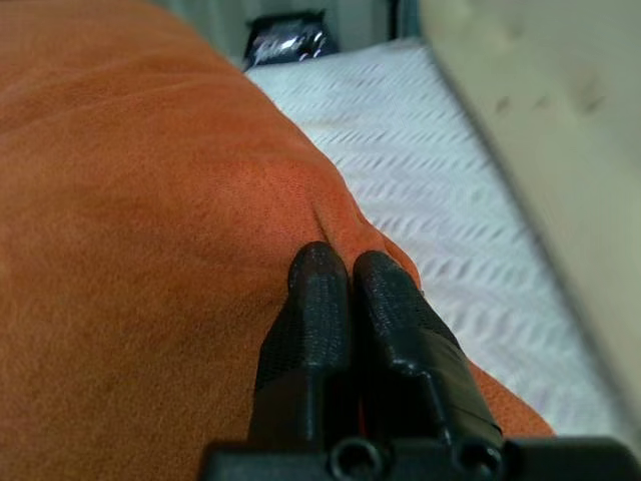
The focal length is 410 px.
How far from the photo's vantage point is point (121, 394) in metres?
0.084

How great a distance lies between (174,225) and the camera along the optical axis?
106 mm

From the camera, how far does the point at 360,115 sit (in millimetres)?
686

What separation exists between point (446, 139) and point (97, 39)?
506 millimetres

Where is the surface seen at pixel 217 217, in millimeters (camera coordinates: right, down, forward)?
(-26, -5, 107)

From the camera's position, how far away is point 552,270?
391 millimetres

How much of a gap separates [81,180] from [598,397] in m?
0.365

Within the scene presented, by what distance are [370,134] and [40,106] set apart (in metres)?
0.547

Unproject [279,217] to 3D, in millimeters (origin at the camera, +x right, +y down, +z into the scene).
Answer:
(-10, -5, 108)

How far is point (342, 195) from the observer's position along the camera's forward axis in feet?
0.375

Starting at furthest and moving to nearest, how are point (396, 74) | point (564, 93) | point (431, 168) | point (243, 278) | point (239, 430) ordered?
point (396, 74) → point (431, 168) → point (564, 93) → point (243, 278) → point (239, 430)

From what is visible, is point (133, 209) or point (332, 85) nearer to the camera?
point (133, 209)

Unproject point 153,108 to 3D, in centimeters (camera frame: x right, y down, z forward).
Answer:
(-5.3, -4.1, 13.1)

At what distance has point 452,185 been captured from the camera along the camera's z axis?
0.506 m

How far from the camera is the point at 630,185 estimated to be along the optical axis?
305 mm

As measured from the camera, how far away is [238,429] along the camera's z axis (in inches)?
3.12

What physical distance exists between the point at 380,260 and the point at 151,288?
2.14 inches

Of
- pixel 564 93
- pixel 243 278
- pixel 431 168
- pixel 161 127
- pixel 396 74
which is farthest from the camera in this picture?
pixel 396 74

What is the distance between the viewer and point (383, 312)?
0.230 ft

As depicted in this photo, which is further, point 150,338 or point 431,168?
point 431,168

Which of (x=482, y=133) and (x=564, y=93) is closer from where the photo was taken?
(x=564, y=93)

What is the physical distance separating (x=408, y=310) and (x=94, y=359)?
0.219 ft

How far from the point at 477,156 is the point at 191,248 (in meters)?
0.511
